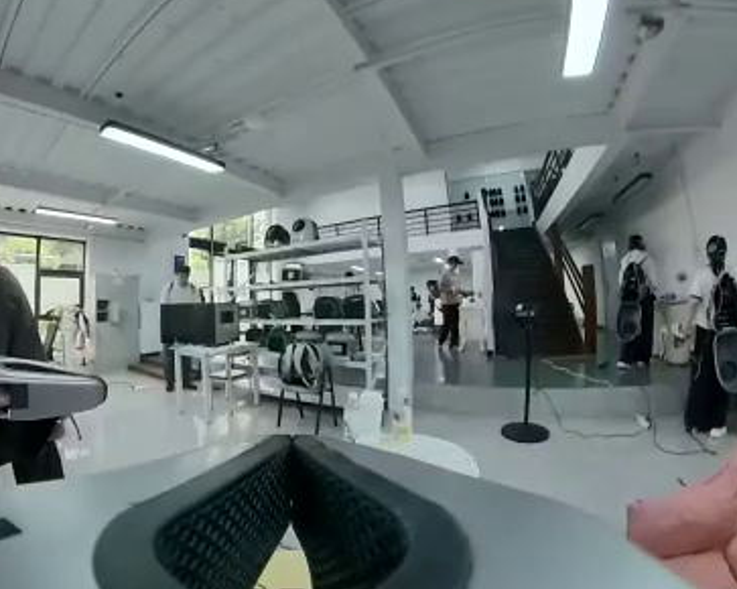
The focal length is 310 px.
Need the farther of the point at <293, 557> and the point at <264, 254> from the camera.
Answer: the point at <264, 254>
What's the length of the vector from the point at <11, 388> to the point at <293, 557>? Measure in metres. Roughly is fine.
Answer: 0.5 m
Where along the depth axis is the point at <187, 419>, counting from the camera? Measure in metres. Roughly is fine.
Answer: 2.7 m
